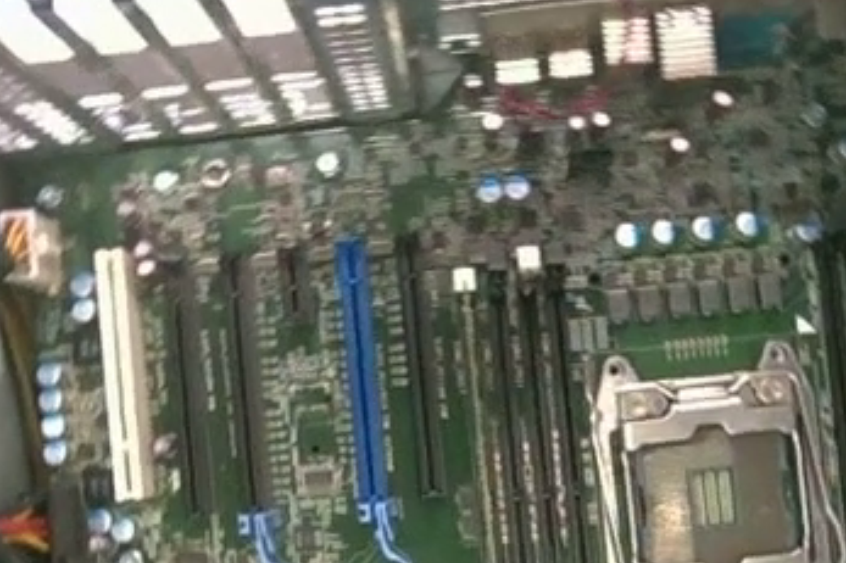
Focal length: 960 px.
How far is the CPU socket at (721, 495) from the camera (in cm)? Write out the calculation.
Actual size ≈ 7.6 cm
Opposite edges: (603, 509), (824, 484)
Size in pixels = √((824 - 603)² + (509 - 484)²) = 222 px
Distance from the camera = focal length × actual size / size in pixels = 960 × 7.6 / 222 = 32.9 cm
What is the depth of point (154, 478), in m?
0.34
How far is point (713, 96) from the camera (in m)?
0.33
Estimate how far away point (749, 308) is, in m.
0.33
